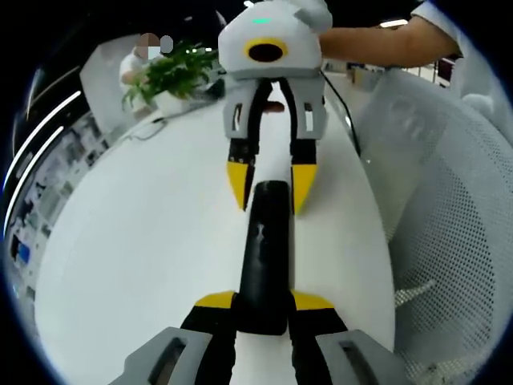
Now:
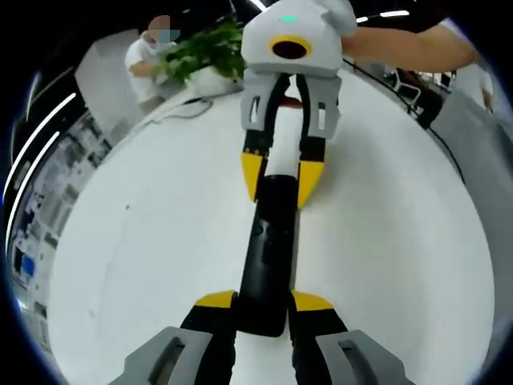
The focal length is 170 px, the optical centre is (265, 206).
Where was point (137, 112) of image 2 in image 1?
[131, 120]
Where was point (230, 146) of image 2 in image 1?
[145, 168]
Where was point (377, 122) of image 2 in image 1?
[275, 131]
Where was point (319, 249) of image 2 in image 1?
[138, 245]
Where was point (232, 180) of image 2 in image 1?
[131, 195]
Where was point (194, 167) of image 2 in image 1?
[123, 184]
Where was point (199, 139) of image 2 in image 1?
[137, 160]
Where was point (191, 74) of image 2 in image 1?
[153, 98]
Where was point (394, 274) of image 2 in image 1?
[167, 280]
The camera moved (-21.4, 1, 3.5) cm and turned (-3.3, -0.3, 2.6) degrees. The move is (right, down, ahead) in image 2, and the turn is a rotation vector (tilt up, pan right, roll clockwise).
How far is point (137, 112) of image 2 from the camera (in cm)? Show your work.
Same point in image 1: (131, 120)
Lens distortion: too large to triangulate
Estimated depth ≈ 165.2 cm
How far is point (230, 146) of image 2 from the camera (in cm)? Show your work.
Same point in image 1: (145, 168)
Lens distortion: too large to triangulate
Estimated depth ≈ 26.8 cm
